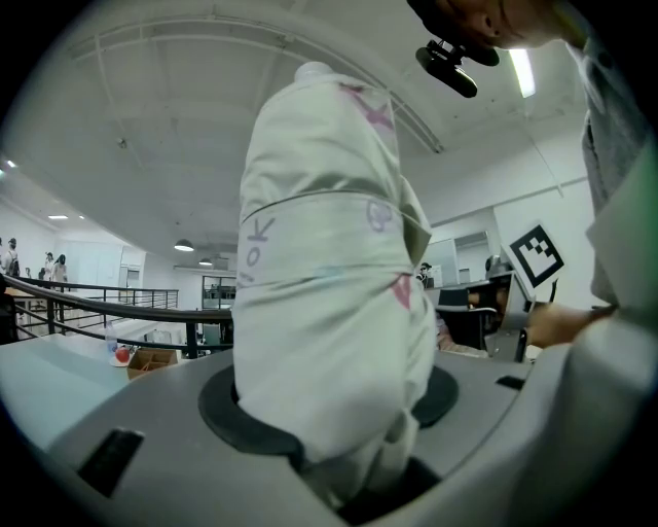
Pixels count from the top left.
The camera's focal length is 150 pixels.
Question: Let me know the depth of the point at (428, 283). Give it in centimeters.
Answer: 251.1 centimeters.

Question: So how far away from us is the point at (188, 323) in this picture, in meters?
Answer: 0.760 meters.

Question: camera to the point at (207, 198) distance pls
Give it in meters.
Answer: 3.208 meters.

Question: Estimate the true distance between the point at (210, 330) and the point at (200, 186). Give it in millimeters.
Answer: 6521 millimeters.

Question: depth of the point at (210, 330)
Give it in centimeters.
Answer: 601.1 centimeters.

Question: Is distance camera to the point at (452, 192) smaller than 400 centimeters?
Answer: Yes.

